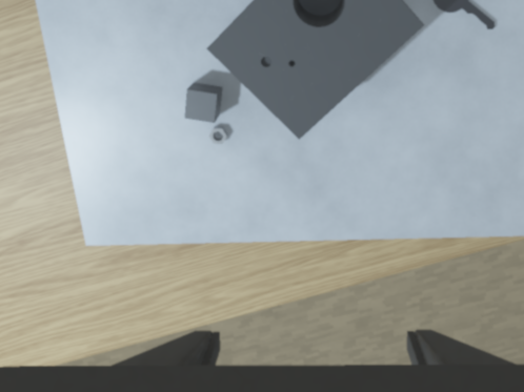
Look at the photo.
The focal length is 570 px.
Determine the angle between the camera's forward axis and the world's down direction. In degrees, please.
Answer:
25 degrees.
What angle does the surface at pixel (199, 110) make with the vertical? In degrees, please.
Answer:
90 degrees.
